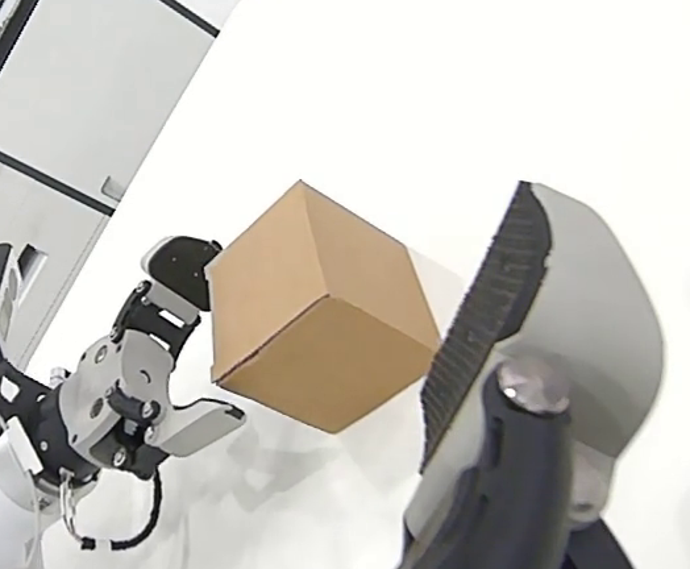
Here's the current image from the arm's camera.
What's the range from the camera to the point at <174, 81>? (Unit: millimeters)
976 millimeters

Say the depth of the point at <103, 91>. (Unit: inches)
36.6 inches

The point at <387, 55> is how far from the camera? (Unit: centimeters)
47.4 centimeters

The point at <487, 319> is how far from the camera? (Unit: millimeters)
99 millimeters

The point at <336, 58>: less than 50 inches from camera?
Yes

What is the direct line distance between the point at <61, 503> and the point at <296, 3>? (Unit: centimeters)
52.0 centimeters

